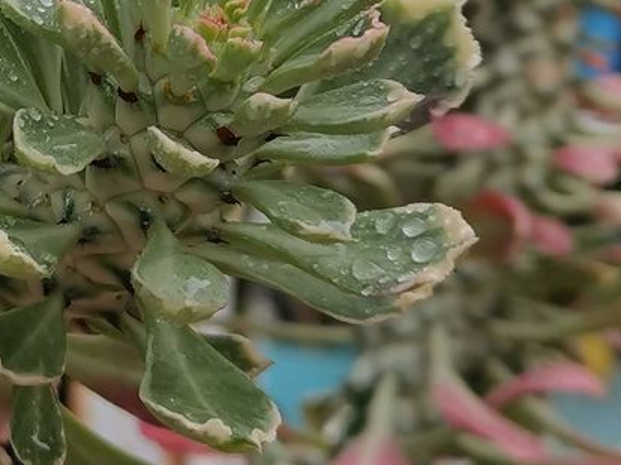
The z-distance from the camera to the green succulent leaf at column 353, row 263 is 30.2 centimetres.
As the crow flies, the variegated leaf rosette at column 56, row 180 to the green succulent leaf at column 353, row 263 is 3.8 centimetres.
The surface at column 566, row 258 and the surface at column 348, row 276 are 29.7 centimetres apart.
